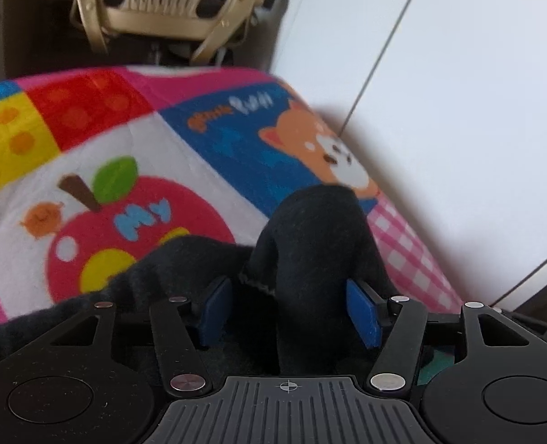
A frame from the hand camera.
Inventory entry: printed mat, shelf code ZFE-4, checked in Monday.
Query: Tell me the distance between the cartoon-print quilt @ (x=73, y=174) and pixel (x=26, y=182).
Result: 38 millimeters
Query: Which object, the cartoon-print quilt @ (x=73, y=174) or the garment @ (x=313, y=238), has more distance to the camera?
Result: the cartoon-print quilt
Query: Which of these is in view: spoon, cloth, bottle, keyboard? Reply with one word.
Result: Cloth
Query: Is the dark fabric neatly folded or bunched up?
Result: Bunched up
Query: How far is the garment @ (x=313, y=238) to the beige chair @ (x=164, y=2)?
Result: 767 millimeters
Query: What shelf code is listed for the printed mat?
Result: ZFE-4
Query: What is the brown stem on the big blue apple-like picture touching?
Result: The apple-like picture is red, not blue.
